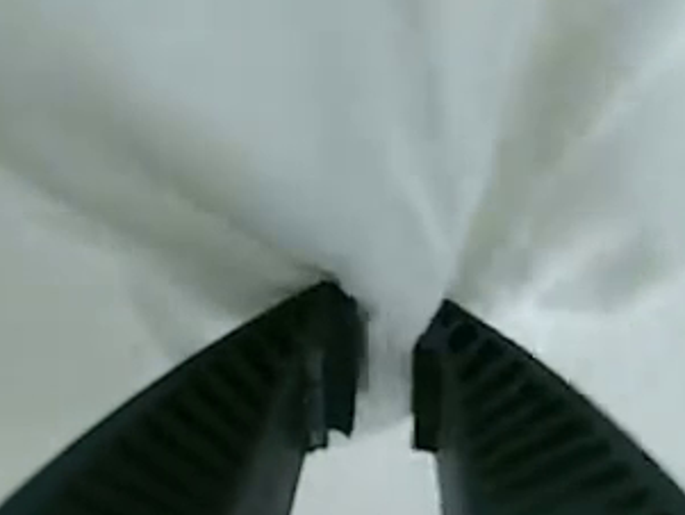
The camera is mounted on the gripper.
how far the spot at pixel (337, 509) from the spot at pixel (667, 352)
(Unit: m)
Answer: 0.057 m
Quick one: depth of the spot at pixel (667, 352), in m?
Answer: 0.148 m
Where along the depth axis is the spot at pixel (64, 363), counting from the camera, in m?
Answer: 0.158 m
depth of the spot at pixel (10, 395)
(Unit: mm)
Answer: 161 mm
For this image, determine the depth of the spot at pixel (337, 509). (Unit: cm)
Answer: 16.5 cm
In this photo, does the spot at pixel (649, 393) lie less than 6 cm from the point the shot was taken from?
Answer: No
